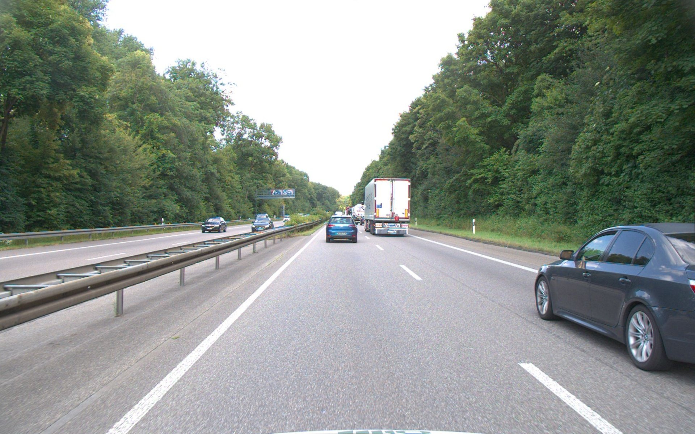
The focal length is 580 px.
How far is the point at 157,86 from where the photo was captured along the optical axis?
63520mm

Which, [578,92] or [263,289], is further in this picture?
[578,92]

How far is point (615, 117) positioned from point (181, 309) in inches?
807

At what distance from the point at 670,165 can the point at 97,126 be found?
31.0m

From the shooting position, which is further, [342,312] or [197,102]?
[197,102]

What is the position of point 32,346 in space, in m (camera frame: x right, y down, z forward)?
(-4.26, 1.69, 7.76)

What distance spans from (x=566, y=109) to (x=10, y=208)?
3101 cm

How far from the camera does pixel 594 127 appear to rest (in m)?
26.9

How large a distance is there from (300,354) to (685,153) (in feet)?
64.9

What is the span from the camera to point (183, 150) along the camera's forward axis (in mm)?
67180

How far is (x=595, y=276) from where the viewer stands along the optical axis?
7.29m

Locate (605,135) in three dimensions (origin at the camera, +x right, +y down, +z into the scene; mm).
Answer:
(10827, -3187, 25083)

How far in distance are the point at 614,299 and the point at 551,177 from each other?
27202 millimetres

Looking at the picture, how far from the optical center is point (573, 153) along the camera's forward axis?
26201mm

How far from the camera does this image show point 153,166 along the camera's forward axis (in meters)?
58.7

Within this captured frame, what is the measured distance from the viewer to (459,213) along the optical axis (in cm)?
5854

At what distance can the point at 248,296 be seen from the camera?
428 inches

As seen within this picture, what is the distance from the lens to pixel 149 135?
195ft

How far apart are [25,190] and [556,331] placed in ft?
108

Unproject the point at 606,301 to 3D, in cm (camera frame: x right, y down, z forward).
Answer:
(297, 98, 685)

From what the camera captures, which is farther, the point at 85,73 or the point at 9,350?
the point at 85,73

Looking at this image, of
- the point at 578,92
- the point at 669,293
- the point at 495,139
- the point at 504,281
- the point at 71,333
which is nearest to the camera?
the point at 669,293

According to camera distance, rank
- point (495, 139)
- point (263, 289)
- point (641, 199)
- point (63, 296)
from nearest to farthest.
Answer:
1. point (63, 296)
2. point (263, 289)
3. point (641, 199)
4. point (495, 139)
